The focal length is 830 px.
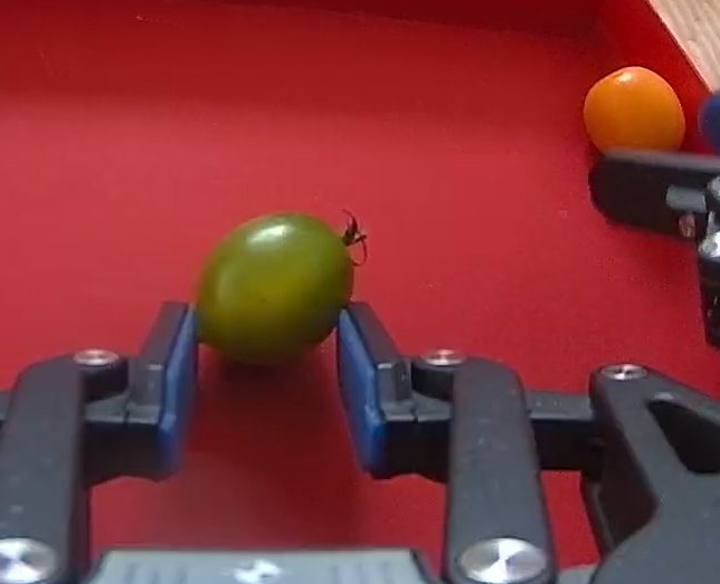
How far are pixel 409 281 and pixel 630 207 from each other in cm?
5.7

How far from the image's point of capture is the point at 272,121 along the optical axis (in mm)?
220

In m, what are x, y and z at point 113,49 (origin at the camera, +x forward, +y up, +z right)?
(0.216, 0.066, -0.068)

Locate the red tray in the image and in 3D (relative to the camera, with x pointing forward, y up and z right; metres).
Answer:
(69, 149), at (0.193, 0.034, -0.071)

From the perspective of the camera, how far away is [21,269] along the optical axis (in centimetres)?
17.2

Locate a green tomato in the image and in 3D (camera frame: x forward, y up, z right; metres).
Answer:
[272,288], at (0.148, 0.001, -0.016)

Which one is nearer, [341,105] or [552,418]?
[552,418]

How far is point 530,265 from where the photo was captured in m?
0.22

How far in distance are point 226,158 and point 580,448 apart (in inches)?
5.28

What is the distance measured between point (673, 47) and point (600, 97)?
3.7 cm

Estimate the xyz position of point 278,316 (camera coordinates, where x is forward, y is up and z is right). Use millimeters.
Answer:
(149, -4, -14)

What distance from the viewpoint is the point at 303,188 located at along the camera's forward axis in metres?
0.21

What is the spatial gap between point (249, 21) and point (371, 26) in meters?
0.04

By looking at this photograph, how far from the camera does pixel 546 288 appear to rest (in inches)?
8.60

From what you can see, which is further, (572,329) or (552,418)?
(572,329)

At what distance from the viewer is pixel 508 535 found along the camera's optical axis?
0.239ft

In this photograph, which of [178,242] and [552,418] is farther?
[178,242]

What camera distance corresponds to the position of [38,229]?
0.18m

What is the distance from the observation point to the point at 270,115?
0.726 feet
